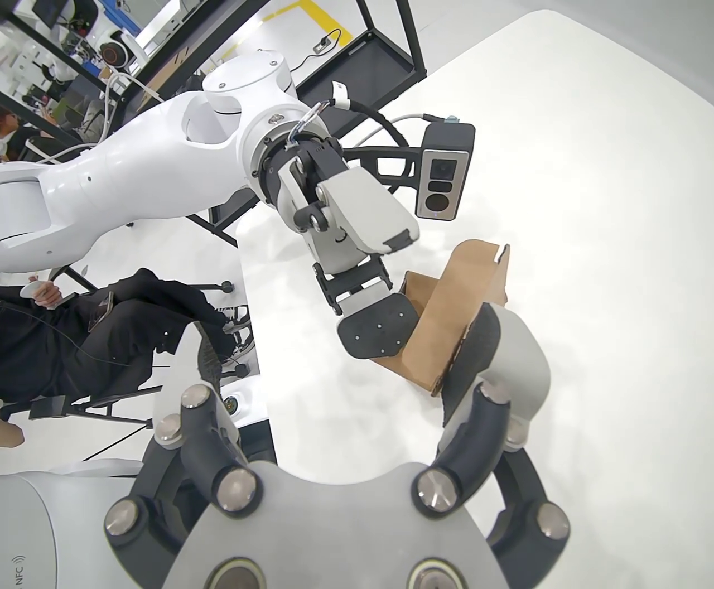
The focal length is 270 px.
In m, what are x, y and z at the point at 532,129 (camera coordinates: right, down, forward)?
(0.224, -0.199, 0.310)

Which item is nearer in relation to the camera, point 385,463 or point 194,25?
point 385,463

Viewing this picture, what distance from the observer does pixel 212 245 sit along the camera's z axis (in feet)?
4.843

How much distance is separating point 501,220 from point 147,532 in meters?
0.348

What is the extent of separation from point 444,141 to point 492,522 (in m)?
0.306

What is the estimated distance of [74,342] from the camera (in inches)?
31.02

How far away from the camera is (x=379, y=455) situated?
10.80 inches

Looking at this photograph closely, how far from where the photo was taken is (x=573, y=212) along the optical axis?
0.264 metres

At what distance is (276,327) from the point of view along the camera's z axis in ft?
1.269

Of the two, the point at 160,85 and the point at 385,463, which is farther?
the point at 160,85

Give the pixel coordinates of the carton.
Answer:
(447, 301)

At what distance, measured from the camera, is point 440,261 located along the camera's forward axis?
31.1 centimetres

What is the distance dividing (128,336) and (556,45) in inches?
43.72

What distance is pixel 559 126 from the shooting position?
0.296 meters

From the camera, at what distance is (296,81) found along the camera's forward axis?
1.582 meters

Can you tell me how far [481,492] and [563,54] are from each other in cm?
53.2

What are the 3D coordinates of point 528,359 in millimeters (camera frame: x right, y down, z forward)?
(53, 20, 77)

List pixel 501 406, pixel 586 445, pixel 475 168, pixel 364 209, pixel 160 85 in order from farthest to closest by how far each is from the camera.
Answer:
pixel 160 85, pixel 475 168, pixel 586 445, pixel 364 209, pixel 501 406
